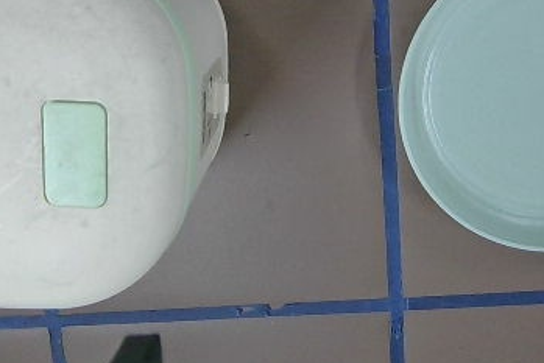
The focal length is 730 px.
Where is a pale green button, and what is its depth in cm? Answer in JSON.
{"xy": [74, 123], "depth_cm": 29.2}
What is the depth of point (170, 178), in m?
0.31
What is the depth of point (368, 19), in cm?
46.8
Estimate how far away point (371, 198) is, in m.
0.49
